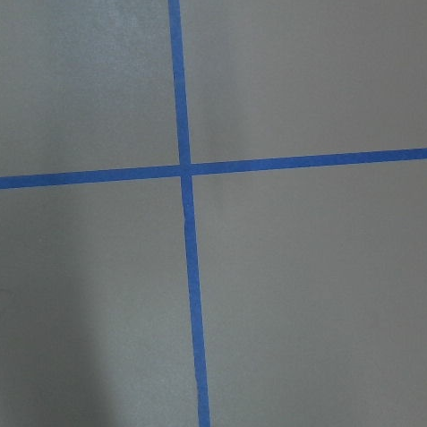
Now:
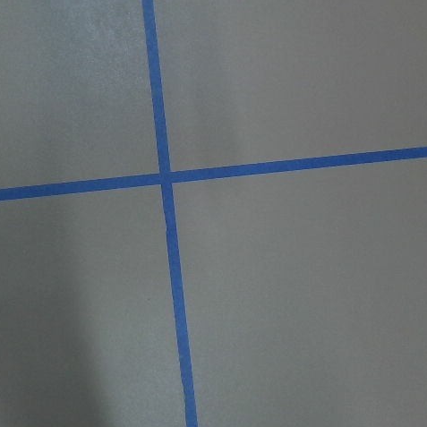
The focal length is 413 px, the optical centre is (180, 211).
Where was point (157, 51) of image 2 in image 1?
[180, 40]
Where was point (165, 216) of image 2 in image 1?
[183, 208]
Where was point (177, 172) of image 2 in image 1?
[197, 164]
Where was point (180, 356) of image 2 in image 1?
[194, 351]
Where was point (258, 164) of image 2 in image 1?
[279, 158]
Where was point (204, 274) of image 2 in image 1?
[221, 269]
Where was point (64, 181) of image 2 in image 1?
[82, 169]
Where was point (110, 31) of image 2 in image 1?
[134, 18]
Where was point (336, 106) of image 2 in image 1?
[361, 102]
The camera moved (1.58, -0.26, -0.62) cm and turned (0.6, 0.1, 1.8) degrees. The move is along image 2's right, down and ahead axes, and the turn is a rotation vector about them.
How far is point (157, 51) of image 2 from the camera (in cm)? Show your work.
Match in image 1: (180, 40)
Lens distortion: small
Corrected for the turn = (180, 40) rotated by (-0.6, -0.1, -1.8) degrees = (174, 45)
Shift in x = 174 − 157 = 17 px
Pixels from centre = 174 − 180 = -6 px
Depth = (focal length × move right − pixels from centre × move ahead) / shift = (413 × 1.58 − (-6) × (-0.62)) / 17 = (652.54 − 3.72) / 17 = 648.82 / 17 = 38.2 cm
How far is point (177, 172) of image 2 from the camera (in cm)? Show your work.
Match in image 1: (197, 164)
Lens distortion: small
Corrected for the turn = (197, 164) rotated by (-0.6, -0.1, -1.8) degrees = (195, 168)
Shift in x = 195 − 177 = 18 px
Pixels from centre = 195 − 180 = 15 px
Depth = (focal length × move right − pixels from centre × move ahead) / shift = (413 × 1.58 − 15 × (-0.62)) / 18 = (652.54 − (-9.3)) / 18 = 661.84 / 18 = 36.8 cm
